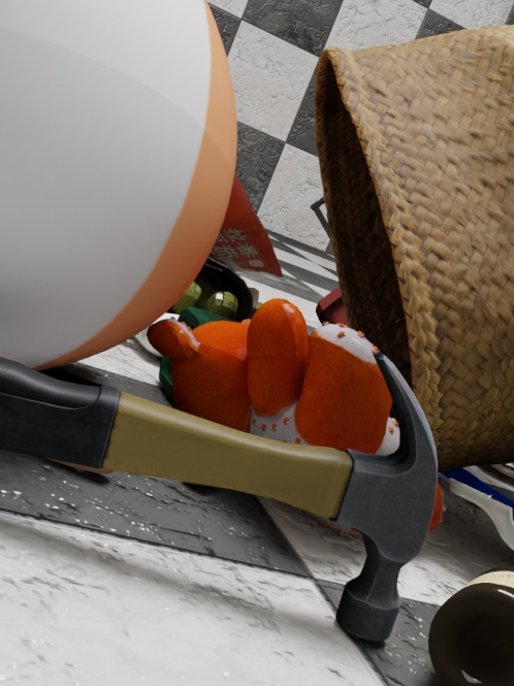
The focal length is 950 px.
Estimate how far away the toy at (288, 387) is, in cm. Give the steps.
Edges: (152, 347), (386, 381)
True size across the view ≈ 13.5 cm
Apparent size = √((386 - 152)² + (381 - 347)²) = 236 px
Depth = focal length · true size / apparent size = 950 · 13.5 / 236 = 54.3 cm
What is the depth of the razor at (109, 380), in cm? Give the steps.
Edges: (43, 372), (215, 489)
True size across the view ≈ 11.7 cm
Apparent size = √((215 - 43)² + (489 - 372)²) = 208 px
Depth = focal length · true size / apparent size = 950 · 11.7 / 208 = 53.4 cm
